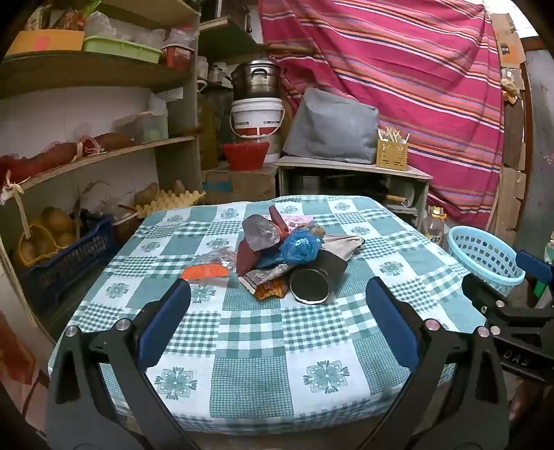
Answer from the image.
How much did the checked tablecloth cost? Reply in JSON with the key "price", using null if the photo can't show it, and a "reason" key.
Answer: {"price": null, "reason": "The photo doesn't show what the tablecloth cost."}
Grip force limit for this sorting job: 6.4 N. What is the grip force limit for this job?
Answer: 6.4 N
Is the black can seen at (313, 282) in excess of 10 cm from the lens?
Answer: Yes
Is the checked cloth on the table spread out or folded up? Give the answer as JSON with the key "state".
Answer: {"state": "spread out"}
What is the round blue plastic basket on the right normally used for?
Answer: Holding or carrying things
